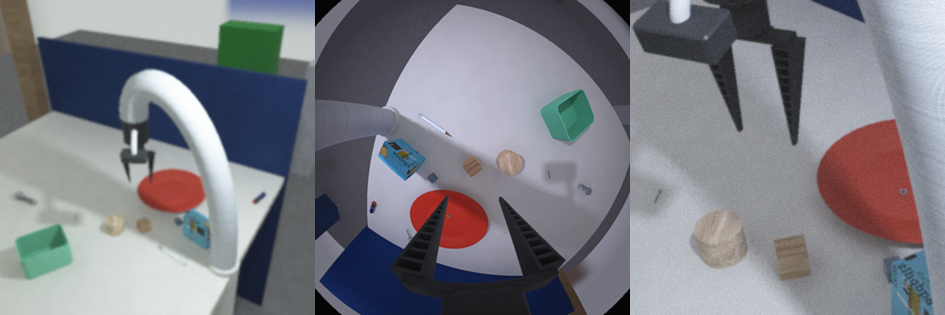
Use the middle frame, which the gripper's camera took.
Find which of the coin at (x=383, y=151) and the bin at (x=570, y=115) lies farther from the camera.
The bin is the more distant one.

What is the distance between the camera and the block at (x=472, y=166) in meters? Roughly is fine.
It's roughly 0.31 metres from the lens.

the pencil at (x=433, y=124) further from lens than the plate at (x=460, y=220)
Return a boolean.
false

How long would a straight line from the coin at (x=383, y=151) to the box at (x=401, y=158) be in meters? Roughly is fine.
~0.05 metres

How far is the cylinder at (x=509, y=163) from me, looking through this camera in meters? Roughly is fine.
Somewhere near 0.30 metres.

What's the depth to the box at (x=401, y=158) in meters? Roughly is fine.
Close to 0.25 metres.

